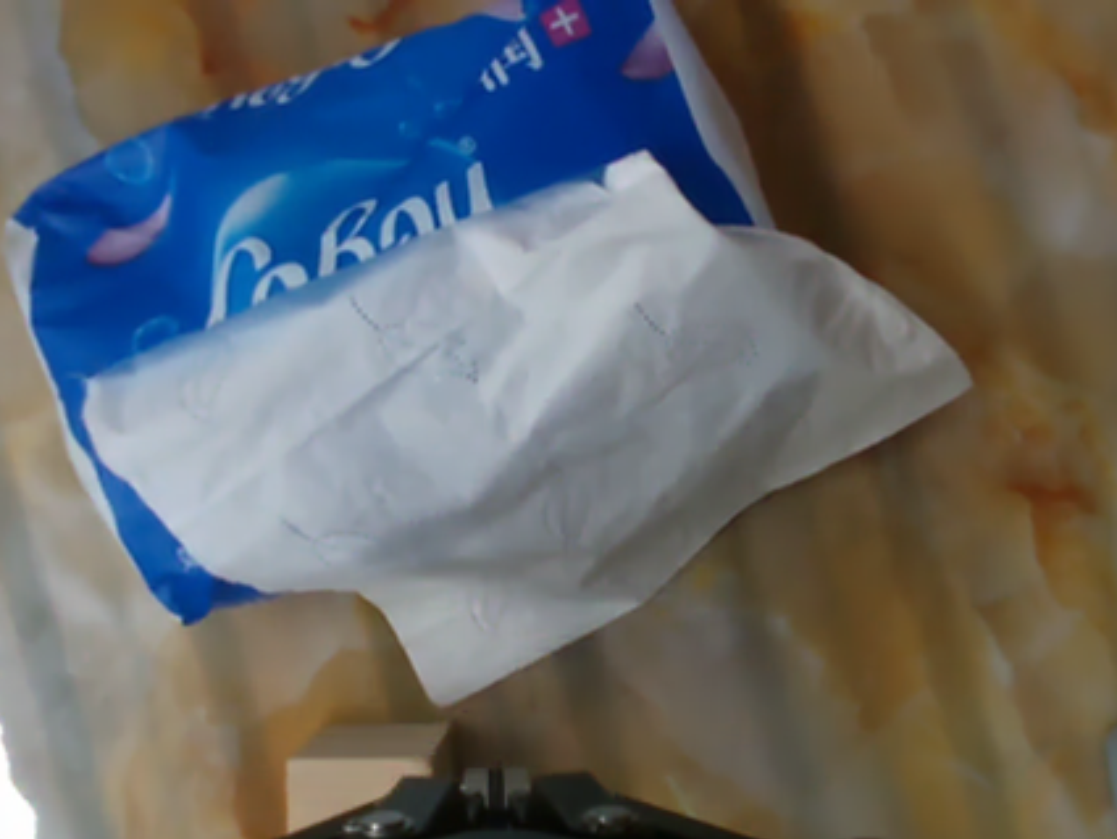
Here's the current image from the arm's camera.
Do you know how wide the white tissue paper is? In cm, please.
13.7 cm
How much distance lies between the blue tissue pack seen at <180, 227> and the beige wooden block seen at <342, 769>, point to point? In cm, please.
11.3 cm
